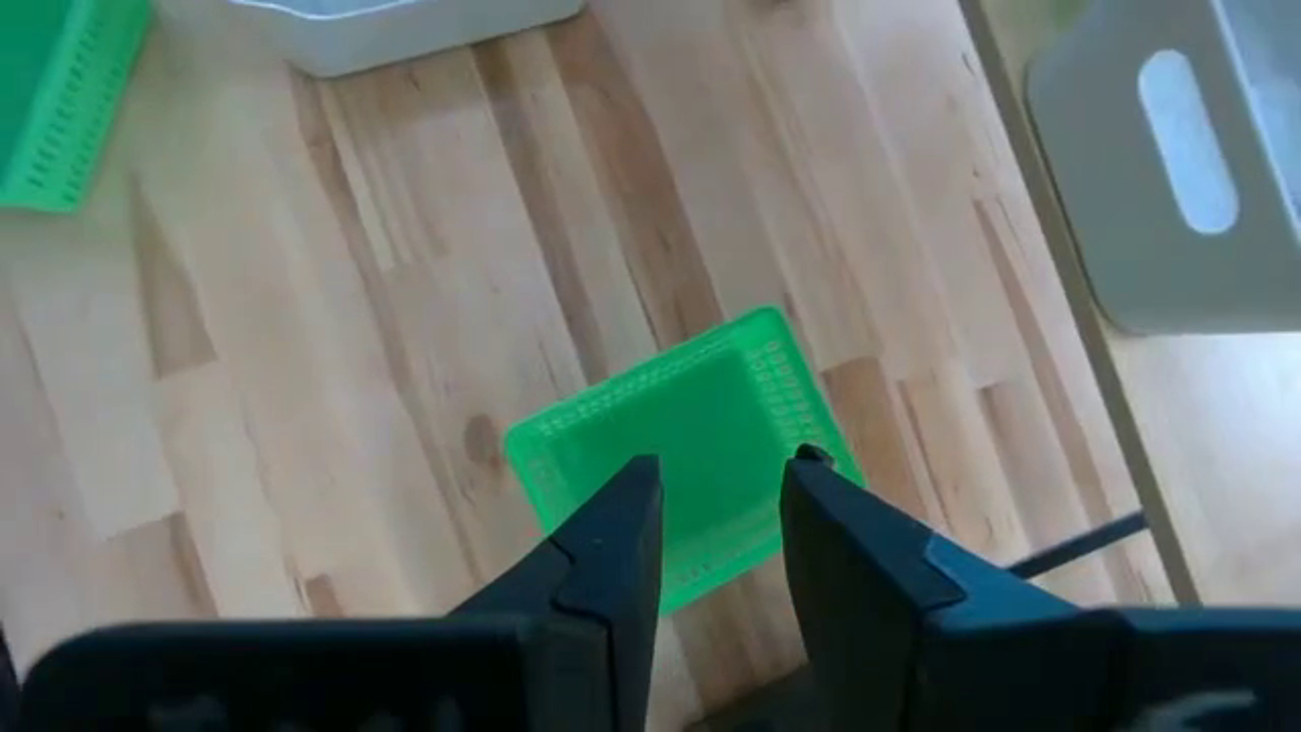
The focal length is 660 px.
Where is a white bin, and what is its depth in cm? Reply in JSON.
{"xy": [1163, 92], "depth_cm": 20.9}
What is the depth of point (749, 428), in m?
0.389
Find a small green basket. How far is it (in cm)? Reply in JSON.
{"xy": [716, 407], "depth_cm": 38.7}
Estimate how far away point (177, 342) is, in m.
0.351
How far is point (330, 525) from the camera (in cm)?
35.4
